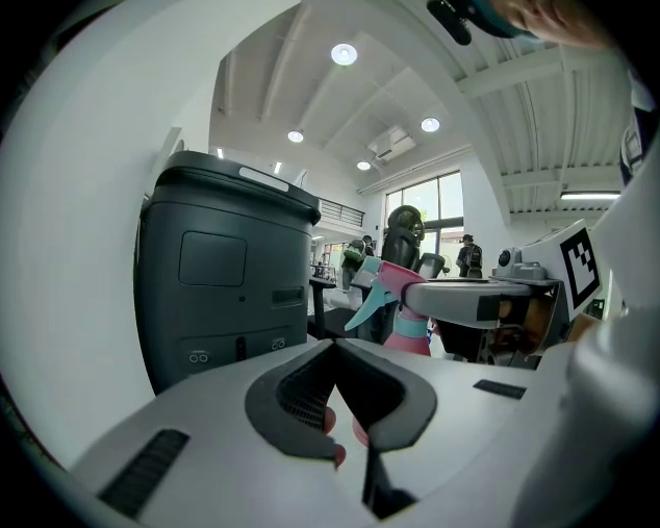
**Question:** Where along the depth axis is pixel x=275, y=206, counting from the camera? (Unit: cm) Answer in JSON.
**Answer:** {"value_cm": 42.0}

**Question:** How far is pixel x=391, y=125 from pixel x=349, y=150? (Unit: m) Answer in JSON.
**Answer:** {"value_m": 1.983}

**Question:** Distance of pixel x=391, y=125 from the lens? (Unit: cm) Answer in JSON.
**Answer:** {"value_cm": 374.7}

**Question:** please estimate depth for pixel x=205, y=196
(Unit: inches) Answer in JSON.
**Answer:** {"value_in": 11.7}

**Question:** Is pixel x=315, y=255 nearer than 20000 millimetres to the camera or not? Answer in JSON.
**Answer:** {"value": true}

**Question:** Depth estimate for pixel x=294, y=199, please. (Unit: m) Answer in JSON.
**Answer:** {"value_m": 0.405}

